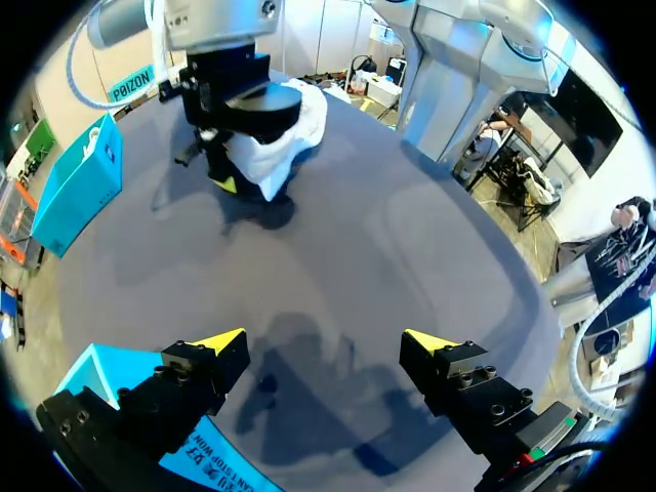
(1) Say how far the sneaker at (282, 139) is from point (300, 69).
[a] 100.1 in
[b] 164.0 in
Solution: a
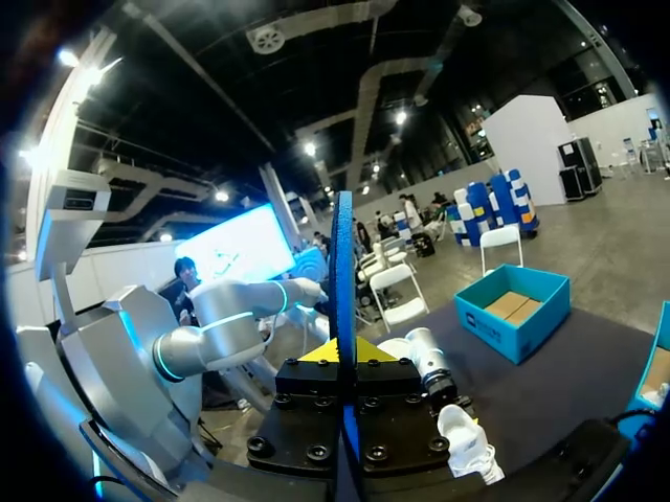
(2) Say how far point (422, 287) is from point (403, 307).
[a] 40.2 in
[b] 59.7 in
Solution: b
